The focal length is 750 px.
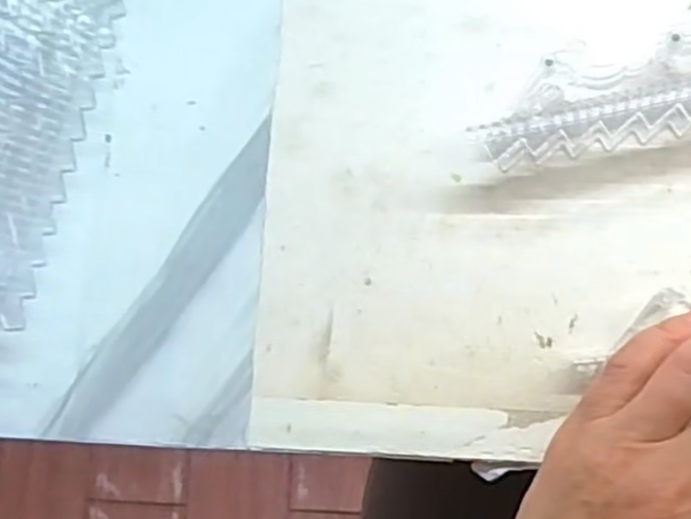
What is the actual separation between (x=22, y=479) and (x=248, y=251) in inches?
39.50

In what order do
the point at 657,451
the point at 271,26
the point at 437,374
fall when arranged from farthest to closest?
1. the point at 271,26
2. the point at 437,374
3. the point at 657,451

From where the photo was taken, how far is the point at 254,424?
33.3 centimetres

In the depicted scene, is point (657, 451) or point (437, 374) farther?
point (437, 374)

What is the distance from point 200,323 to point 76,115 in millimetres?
115

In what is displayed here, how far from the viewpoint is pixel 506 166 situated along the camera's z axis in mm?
312

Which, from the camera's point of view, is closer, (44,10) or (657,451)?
(657,451)

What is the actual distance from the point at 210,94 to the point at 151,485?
0.921m

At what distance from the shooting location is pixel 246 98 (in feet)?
1.150

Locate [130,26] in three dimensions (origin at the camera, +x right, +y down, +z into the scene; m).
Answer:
(-0.095, -0.108, 0.371)

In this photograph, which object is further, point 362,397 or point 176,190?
point 176,190

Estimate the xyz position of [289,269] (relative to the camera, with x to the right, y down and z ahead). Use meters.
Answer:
(-0.022, 0.004, 0.337)

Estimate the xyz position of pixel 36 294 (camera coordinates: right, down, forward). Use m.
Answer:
(-0.133, 0.015, 0.373)

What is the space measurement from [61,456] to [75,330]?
907 millimetres

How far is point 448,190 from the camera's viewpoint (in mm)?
319

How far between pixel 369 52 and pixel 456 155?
2.45 inches

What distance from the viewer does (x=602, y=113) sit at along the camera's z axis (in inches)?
11.72

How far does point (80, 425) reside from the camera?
36.1 centimetres

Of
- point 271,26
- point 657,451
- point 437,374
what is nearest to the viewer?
point 657,451

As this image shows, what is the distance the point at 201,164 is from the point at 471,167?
0.121m

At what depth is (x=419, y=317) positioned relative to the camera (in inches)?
12.54

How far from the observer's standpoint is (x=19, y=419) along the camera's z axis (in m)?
0.366

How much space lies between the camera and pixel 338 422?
325 millimetres
